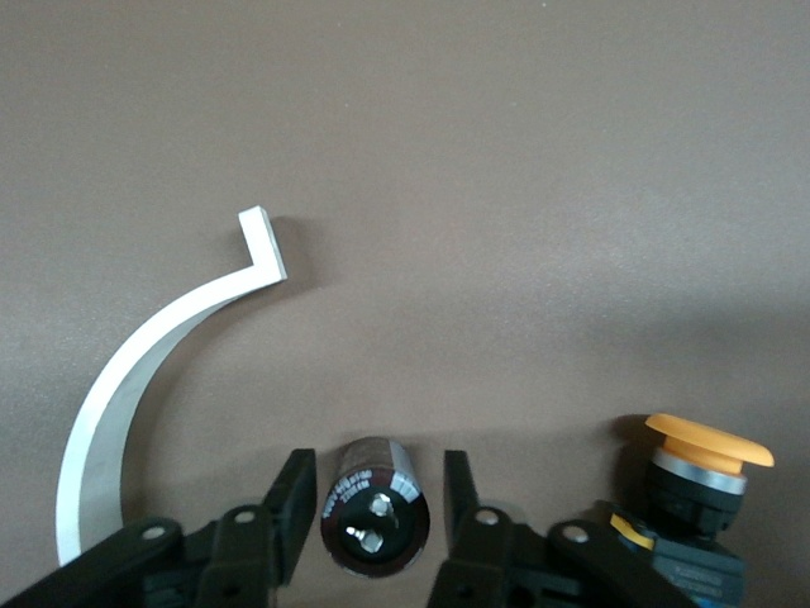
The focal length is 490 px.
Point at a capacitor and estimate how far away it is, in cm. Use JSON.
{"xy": [375, 518], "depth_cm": 12.8}
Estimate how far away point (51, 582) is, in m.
0.093
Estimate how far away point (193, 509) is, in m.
0.169
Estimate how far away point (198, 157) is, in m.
0.177
